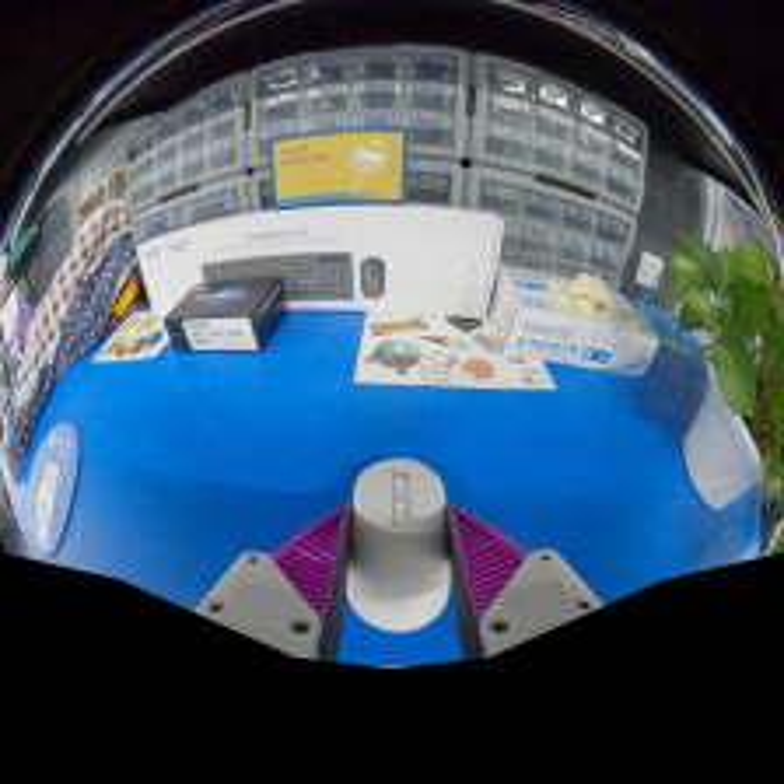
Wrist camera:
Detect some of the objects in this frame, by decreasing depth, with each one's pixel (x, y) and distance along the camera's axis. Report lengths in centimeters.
1. clear plastic drawer cabinet: [558, 232]; 34.0 cm
2. white keyboard box: [421, 260]; 32.9 cm
3. sticker sheet: [397, 348]; 32.9 cm
4. clear plastic drawer cabinet: [229, 197]; 32.3 cm
5. clear plastic drawer cabinet: [435, 183]; 31.5 cm
6. black box: [243, 316]; 29.0 cm
7. yellow card: [365, 166]; 25.3 cm

